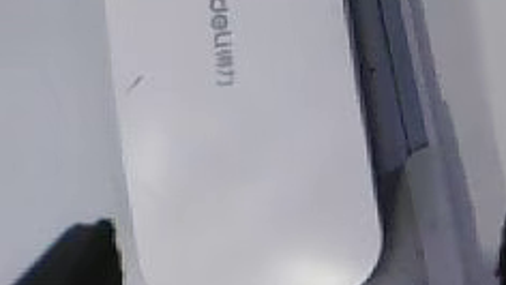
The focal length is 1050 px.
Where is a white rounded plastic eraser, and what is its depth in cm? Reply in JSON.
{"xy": [230, 46], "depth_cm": 25.7}
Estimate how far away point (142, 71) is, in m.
0.260
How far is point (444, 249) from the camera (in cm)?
26.4
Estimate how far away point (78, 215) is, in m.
0.295
